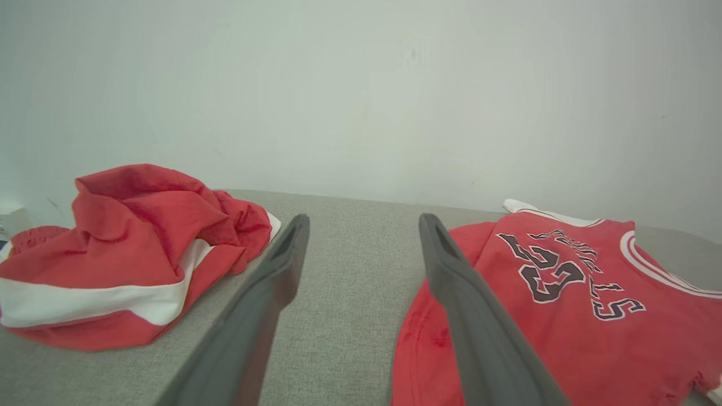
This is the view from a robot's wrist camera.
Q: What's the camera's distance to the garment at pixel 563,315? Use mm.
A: 238 mm.
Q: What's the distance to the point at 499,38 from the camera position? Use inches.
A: 19.9 in.
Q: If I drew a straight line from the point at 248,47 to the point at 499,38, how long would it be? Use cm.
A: 48.1 cm.
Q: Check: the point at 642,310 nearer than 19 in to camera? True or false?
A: True.
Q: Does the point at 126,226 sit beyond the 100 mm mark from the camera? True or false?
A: True.
